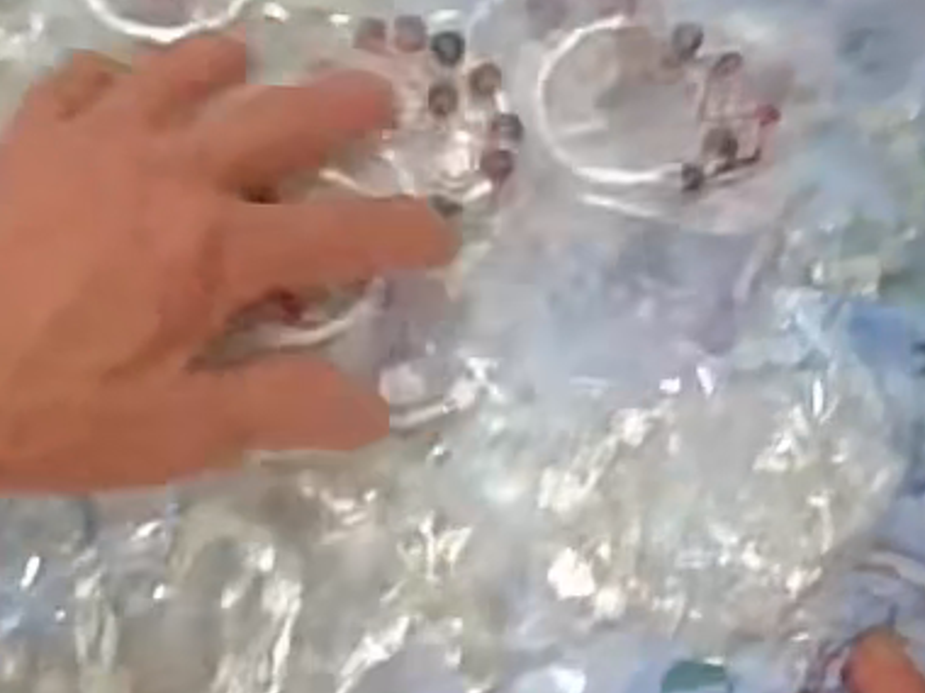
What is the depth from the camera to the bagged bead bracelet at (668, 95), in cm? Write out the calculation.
Edges: (523, 106), (781, 106)
Actual span parallel to the image plane ≈ 7.1 cm
Apparent span = 781 - 523 = 258 px
Focal length ≈ 1410 px
Distance = focal length * actual span / apparent span = 1410 * 7.1 / 258 = 38.8 cm
